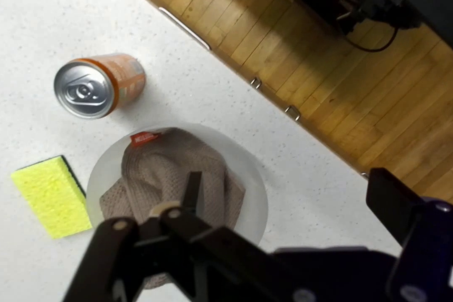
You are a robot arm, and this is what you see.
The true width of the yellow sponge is 0.074 m.
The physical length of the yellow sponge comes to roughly 0.109 m.
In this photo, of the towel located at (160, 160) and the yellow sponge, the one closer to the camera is the towel.
